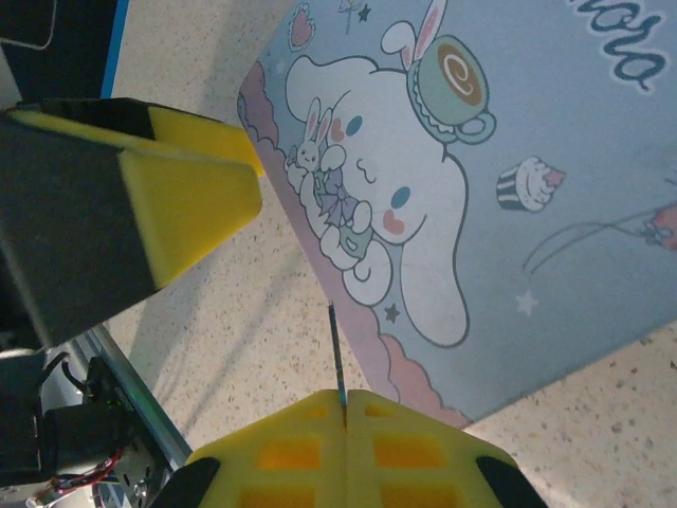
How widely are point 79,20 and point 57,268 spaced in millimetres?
636

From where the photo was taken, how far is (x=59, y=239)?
9.7 centimetres

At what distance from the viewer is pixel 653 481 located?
14.4 cm

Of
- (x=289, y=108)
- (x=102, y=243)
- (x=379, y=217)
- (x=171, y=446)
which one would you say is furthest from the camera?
(x=171, y=446)

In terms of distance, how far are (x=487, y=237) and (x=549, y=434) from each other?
0.345 feet

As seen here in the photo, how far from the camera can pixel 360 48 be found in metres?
0.15

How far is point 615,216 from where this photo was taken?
3.66 inches

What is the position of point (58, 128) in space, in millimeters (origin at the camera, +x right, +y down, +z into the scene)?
(-66, -31, 96)

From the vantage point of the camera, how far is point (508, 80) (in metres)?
0.11

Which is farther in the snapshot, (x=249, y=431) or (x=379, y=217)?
(x=379, y=217)

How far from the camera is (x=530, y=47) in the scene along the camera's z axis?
0.11m

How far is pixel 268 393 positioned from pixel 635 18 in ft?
0.89

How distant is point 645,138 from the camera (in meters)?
0.09

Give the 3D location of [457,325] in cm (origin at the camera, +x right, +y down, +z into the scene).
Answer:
(3.3, 1.9, 11.7)

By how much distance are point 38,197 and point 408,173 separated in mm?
98

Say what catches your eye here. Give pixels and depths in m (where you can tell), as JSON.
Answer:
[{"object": "thin key", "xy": [336, 350]}, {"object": "box", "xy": [550, 243], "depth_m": 0.101}]

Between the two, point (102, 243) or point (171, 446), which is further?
point (171, 446)

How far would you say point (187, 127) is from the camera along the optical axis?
19.8 cm
